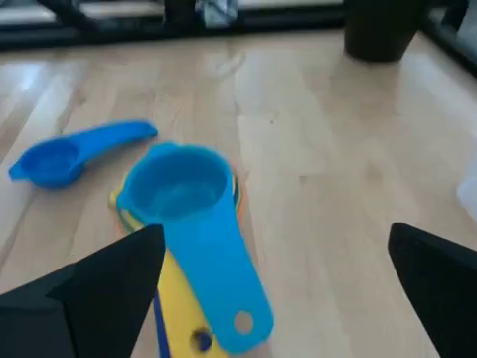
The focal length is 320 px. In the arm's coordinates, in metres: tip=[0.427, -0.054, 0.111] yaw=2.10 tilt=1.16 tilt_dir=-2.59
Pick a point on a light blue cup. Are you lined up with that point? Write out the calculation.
Light blue cup: at (176, 194)
Where the gripper would land if lowered straight down: (272, 306)
Offset right in the picture ≈ -0.059 m
Offset up in the picture ≈ 0.082 m
Picture right, in the arm's axes = (cos(yaw), sin(yaw)) = (cos(2.10), sin(2.10)) = (-0.505, 0.863)
Picture up, in the arm's axes = (-sin(yaw), cos(yaw)) = (-0.863, -0.505)
Move = offset right * picture right + offset up * picture up = -0.059 * (-0.505, 0.863) + 0.082 * (-0.863, -0.505) = (-0.041, -0.092) m
Goal = tip + move = (0.427, -0.054) + (-0.041, -0.092) = (0.386, -0.146) m
Distance to move = sqrt((-0.041)^2 + (-0.092)^2) = 0.101 m
Lined up (within 0.02 m)? 0.101 >= 0.02, so no
